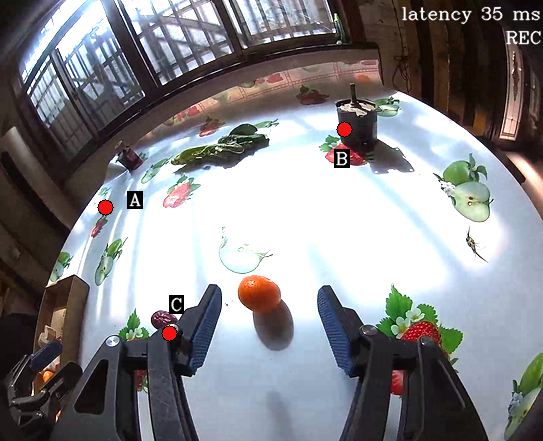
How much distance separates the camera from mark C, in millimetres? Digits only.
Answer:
70
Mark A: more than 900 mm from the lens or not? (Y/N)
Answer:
N.
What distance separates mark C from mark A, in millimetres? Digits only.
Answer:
553
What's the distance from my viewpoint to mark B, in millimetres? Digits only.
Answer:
253
